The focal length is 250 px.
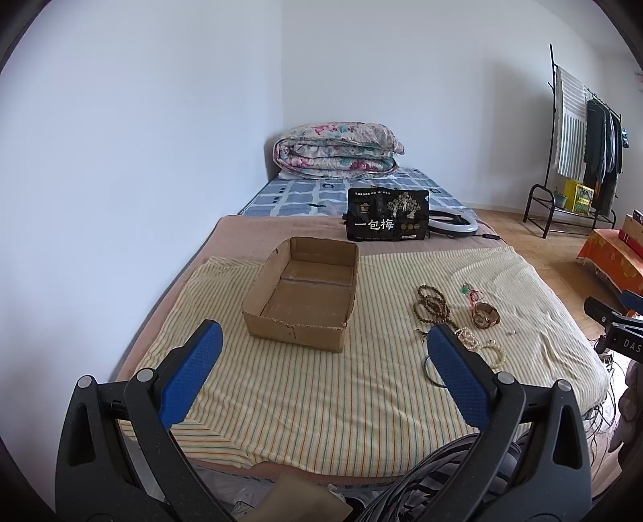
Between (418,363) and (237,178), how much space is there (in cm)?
92.1

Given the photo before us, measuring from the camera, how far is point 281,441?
24.3 centimetres

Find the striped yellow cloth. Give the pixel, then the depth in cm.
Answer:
(322, 386), 32.1 cm

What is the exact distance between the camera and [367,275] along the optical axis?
1.796 feet

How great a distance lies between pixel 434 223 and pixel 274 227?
1.654 feet

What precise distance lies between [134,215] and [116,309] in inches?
7.54

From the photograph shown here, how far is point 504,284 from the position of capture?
0.49m

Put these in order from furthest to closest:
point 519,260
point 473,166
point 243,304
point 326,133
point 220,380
point 473,166 > point 326,133 > point 519,260 > point 243,304 > point 220,380

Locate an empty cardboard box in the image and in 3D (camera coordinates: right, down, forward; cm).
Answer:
(306, 297), at (-3.2, 8.7, 48.0)

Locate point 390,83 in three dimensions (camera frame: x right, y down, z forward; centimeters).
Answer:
(49.3, -124.2, 145.8)

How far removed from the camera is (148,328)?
1.283ft

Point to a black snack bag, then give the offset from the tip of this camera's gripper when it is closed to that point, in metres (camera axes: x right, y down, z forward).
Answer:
[388, 215], offset (0.183, -0.140, 0.537)

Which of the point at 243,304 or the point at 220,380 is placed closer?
the point at 220,380

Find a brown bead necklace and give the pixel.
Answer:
(432, 305)

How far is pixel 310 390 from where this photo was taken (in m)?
0.31

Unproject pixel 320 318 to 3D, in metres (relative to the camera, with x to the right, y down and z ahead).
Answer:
(-0.004, 0.116, 0.433)

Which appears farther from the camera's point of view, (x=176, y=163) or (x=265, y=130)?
(x=265, y=130)

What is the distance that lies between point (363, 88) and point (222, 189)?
134.8cm

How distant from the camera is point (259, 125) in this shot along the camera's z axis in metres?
1.15

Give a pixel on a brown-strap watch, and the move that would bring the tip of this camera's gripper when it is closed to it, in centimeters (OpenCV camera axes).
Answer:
(486, 317), offset (33.2, 9.5, 27.9)

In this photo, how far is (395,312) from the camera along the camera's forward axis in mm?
441

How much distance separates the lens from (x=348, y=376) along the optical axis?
1.092 feet
